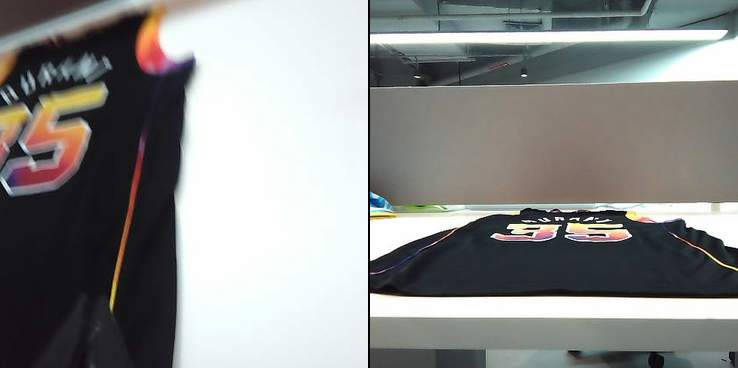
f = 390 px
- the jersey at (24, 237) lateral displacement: Left: 4 inches.
